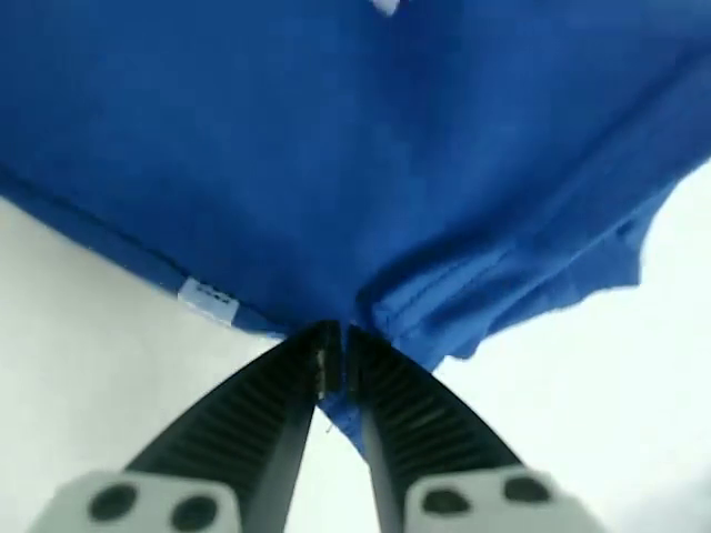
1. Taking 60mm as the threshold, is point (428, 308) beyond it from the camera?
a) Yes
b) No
a) Yes
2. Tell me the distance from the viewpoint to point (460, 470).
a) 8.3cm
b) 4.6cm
a) 8.3cm
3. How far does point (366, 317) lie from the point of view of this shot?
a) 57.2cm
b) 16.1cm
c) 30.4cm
b) 16.1cm
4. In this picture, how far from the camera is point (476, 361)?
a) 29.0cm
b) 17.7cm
b) 17.7cm
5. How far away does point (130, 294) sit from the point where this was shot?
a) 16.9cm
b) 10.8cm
a) 16.9cm
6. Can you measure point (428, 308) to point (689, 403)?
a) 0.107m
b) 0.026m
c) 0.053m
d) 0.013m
a) 0.107m
